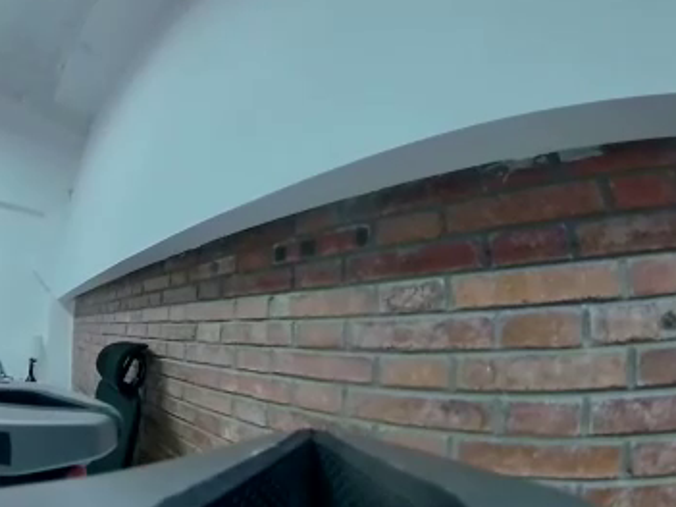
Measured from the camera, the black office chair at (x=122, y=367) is 76.4 centimetres away.
